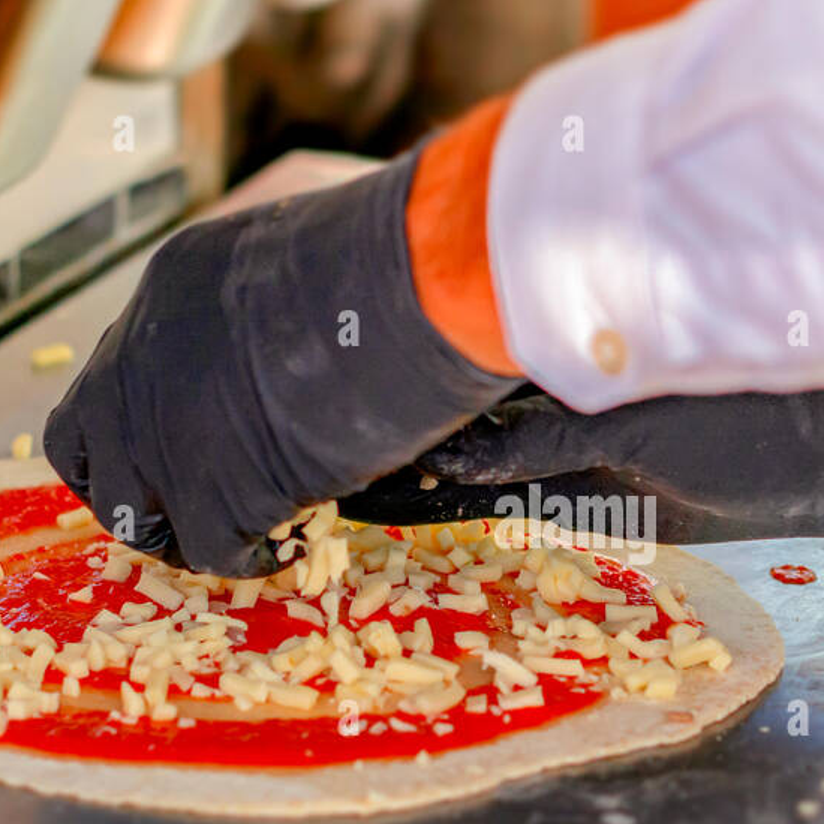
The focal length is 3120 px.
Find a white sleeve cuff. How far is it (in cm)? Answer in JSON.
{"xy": [577, 226], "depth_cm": 84.2}
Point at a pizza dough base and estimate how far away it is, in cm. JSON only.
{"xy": [231, 787], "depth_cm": 92.0}
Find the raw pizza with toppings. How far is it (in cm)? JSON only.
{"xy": [232, 656], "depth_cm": 98.2}
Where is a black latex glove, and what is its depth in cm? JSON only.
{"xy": [725, 462], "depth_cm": 98.1}
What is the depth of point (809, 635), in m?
1.029
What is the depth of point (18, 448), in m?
1.109
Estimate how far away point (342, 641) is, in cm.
97.8
